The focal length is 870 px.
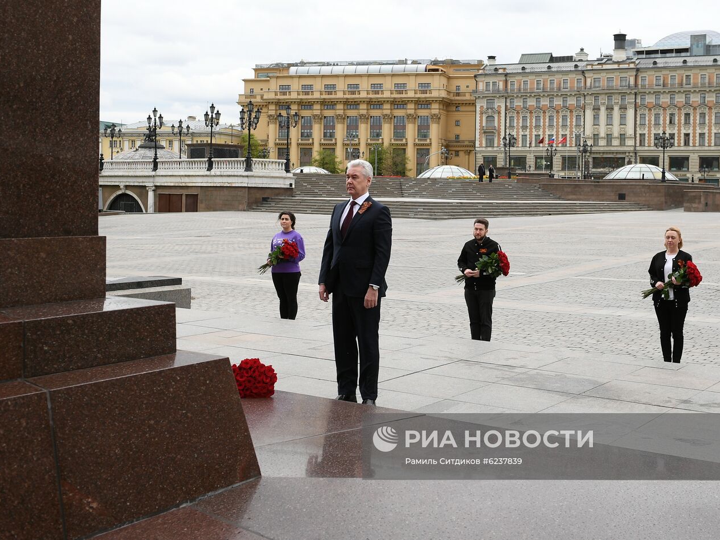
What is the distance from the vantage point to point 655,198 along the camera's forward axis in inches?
2133

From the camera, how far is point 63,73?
14.1 ft

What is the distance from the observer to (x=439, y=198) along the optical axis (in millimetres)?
56112

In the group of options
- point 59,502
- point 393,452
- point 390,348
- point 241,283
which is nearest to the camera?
point 59,502

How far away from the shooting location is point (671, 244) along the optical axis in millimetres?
8633

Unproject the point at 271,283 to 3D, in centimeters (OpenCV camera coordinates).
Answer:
(-155, 24, 1517)

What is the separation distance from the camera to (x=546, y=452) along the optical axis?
16.1 ft

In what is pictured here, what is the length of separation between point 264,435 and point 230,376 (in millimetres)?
948

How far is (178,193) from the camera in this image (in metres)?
49.9

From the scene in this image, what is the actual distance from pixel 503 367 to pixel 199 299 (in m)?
6.56

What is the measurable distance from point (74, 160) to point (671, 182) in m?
63.1

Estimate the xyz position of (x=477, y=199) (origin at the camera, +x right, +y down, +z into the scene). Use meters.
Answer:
(7.22, -4.36, 53.42)

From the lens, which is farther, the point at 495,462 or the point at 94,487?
the point at 495,462

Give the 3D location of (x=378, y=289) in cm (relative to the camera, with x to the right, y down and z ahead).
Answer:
(12, 13, 599)

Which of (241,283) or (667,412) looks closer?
(667,412)

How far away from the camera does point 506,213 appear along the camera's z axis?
4407 centimetres

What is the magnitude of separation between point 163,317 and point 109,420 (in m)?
0.74

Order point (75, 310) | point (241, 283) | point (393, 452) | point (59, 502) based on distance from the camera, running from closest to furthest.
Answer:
point (59, 502)
point (75, 310)
point (393, 452)
point (241, 283)

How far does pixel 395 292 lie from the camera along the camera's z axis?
46.4ft

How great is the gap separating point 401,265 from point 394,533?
49.5 ft

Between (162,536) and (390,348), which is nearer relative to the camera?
(162,536)

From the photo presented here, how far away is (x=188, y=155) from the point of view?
57.5 metres

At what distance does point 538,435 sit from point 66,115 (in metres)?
3.23
